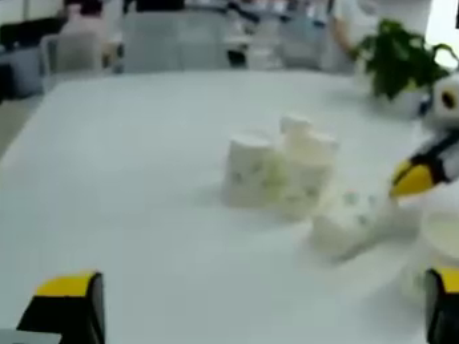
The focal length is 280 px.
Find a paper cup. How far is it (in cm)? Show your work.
Position in the image: (250, 162)
Edge pixels: (225, 170), (274, 170)
Size in the image = 274 - 225 = 49 px
Actual size ≈ 6.2 cm
Depth = focal length * actual size / size in the image = 280 * 6.2 / 49 = 35.4 cm
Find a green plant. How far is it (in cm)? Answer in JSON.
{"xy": [402, 59], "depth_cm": 70.2}
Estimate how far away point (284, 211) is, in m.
0.353
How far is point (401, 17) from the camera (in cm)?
515.6
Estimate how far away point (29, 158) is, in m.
0.392
